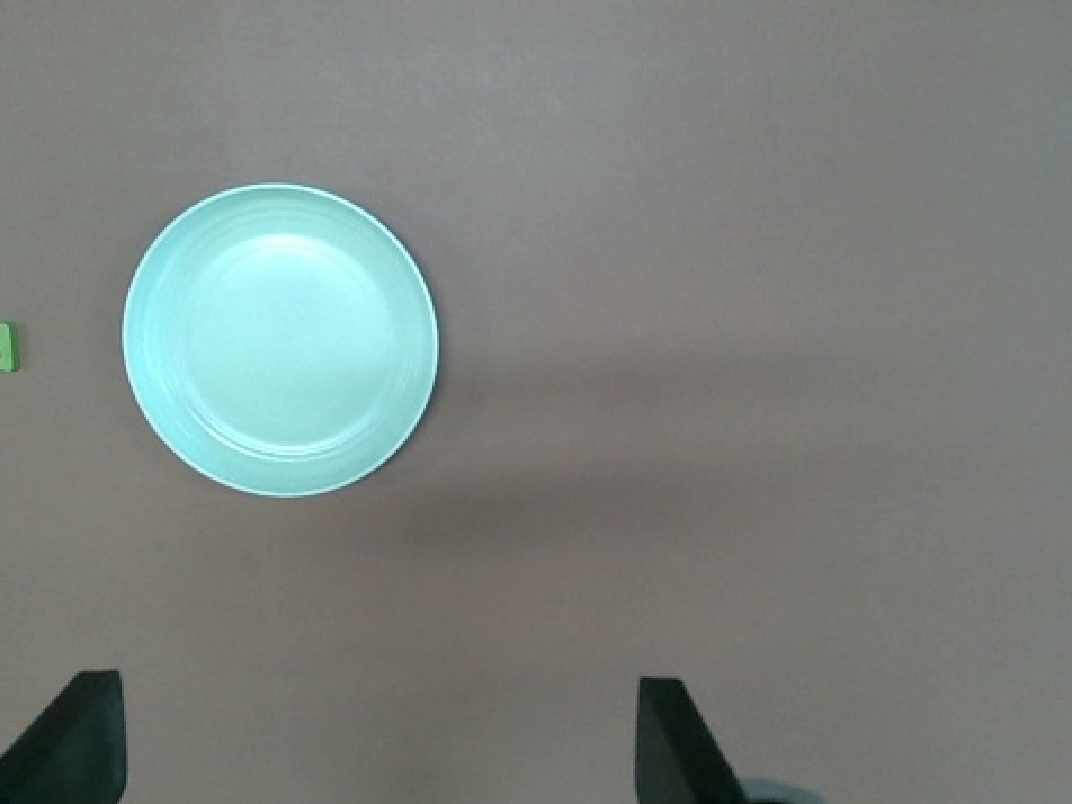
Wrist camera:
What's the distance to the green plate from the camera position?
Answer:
56.5 centimeters.
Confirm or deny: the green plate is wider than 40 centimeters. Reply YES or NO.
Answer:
NO.
